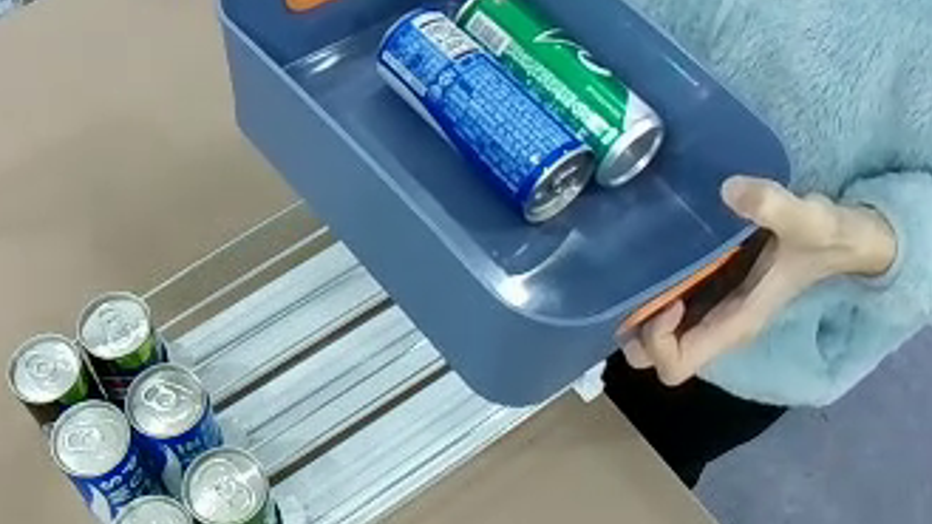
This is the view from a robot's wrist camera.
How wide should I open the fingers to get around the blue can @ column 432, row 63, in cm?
4.8 cm

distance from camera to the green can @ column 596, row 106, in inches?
20.6 in

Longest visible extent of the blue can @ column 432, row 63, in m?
0.140 m

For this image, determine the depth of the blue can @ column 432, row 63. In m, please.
0.540 m

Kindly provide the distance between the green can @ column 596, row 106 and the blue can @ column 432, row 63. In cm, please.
9.3 cm

